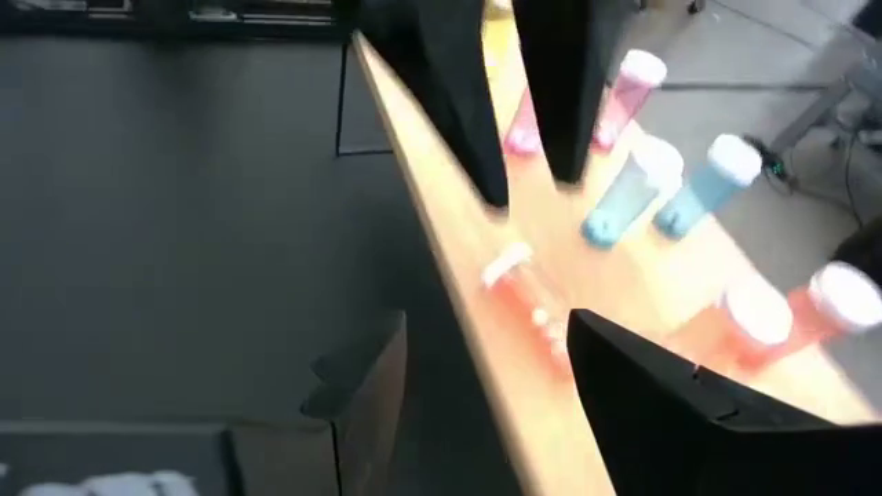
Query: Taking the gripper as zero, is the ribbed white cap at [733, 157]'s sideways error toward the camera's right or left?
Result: right
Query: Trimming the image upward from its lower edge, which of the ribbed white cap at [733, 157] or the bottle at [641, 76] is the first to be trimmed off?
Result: the ribbed white cap
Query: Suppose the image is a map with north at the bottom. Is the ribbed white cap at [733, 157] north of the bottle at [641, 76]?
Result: yes
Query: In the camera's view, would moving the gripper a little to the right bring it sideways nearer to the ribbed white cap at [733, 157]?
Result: yes
